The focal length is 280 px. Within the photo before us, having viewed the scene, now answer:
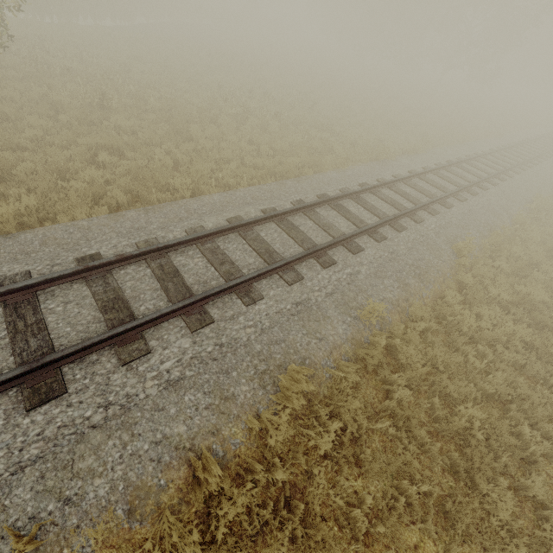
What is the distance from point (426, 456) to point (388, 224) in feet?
19.2

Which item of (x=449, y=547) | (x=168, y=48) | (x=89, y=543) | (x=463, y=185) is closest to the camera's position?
(x=89, y=543)

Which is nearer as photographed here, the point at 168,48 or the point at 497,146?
the point at 497,146

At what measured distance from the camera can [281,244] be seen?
6.66m

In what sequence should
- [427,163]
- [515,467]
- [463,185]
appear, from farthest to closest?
[427,163] > [463,185] > [515,467]

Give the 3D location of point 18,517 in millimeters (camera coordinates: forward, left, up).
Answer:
(2895, 2700, -2519)

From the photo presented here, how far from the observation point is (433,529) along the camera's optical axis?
12.4ft

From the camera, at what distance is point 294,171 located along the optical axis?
1059cm

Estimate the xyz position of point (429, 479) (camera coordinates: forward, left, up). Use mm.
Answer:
(4371, -2425, -3217)

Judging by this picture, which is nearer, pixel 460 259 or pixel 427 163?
pixel 460 259

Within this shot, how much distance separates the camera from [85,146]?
842 centimetres

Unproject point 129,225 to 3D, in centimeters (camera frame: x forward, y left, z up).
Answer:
(631, 336, 117)

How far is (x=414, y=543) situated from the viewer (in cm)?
380

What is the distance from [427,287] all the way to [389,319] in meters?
1.79

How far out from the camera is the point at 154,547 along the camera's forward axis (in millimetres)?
3230

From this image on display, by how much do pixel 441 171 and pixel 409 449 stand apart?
12.3 meters

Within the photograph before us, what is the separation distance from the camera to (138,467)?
337 cm

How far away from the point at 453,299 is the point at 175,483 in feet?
23.1

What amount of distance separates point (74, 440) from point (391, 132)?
763 inches

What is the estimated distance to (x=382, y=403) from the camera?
192 inches

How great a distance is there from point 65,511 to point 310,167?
11.1m

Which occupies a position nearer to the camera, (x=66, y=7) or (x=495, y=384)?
(x=495, y=384)

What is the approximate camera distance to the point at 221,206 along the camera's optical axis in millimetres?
7523
